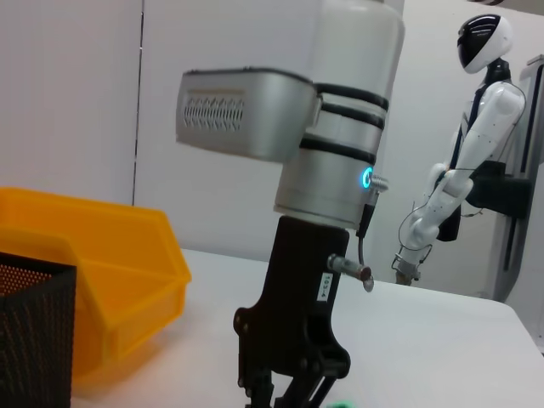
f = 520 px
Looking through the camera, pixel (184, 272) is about 50.2 cm away.
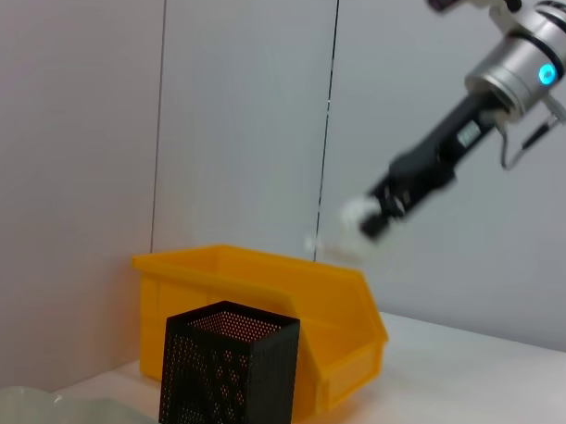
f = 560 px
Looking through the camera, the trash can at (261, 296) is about 47.1 cm away.
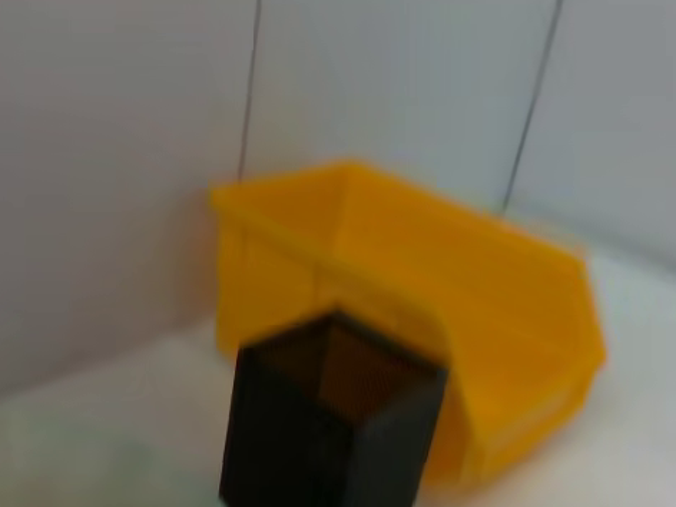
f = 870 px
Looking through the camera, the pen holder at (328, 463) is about 37.4 cm away.
